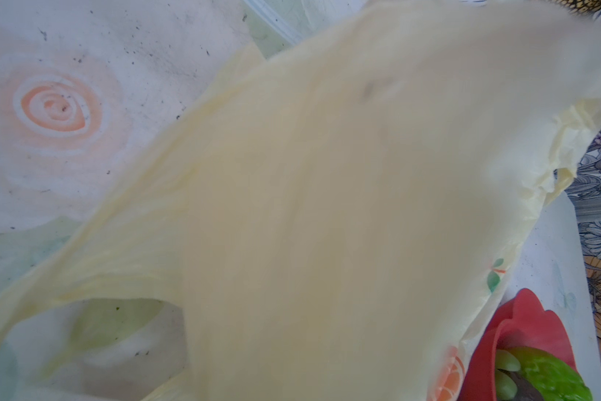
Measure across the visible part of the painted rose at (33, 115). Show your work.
Real span ≈ 9.0 cm
Endpoints: (33, 44), (33, 226)
Span in pixels = 226 - 44 = 182 px
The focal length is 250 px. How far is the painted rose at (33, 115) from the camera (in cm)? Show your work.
Distance from the camera = focal length * real span / span in pixels = 250 * 9.0 / 182 = 12.4 cm
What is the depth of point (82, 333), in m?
0.117
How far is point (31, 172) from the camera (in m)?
0.119
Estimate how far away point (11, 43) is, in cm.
12.5
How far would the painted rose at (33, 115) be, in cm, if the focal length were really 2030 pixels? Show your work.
Distance from the camera = focal length * real span / span in pixels = 2030 * 9.0 / 182 = 100.4 cm
